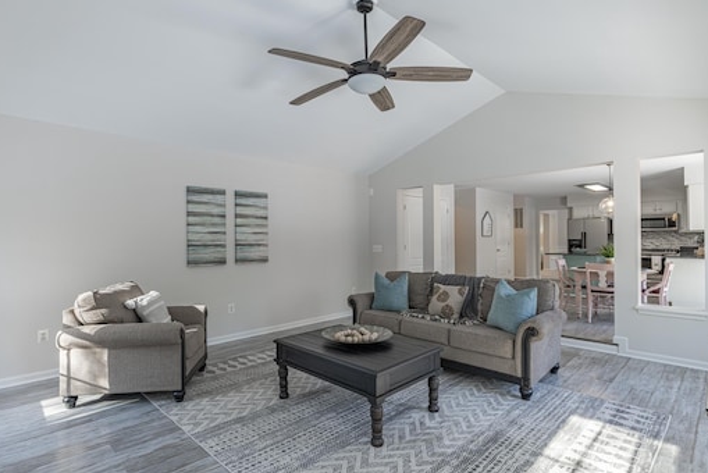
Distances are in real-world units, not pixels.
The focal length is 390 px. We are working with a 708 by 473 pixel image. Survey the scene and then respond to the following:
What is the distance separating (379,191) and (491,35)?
3691 millimetres

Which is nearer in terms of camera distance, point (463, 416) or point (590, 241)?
point (463, 416)

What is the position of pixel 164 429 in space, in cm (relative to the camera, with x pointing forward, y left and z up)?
(271, 134, -136)

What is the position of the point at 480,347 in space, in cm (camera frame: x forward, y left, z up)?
(351, -111, -98)

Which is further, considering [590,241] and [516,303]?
[590,241]

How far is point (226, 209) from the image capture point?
512 cm

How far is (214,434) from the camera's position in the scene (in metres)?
2.64

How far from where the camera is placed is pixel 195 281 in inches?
190

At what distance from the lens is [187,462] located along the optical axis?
90.9 inches

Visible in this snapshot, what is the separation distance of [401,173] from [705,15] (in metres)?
4.39

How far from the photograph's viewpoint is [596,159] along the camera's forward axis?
4.65 m

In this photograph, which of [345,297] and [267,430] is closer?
[267,430]

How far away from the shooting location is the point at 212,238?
496 centimetres

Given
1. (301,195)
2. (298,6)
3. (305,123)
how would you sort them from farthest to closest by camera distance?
(301,195), (305,123), (298,6)

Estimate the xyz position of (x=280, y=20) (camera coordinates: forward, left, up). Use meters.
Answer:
(3.19, 0.61, 1.75)

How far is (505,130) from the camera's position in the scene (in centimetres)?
536

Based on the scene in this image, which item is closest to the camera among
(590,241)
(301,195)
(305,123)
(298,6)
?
(298,6)

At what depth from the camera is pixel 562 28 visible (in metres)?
3.00

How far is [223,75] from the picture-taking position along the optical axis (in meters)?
3.73

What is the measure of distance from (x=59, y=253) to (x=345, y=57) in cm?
342

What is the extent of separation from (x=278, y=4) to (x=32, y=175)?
2.85 m

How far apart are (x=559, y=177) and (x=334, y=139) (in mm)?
4336

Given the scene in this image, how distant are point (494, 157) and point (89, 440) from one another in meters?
5.31
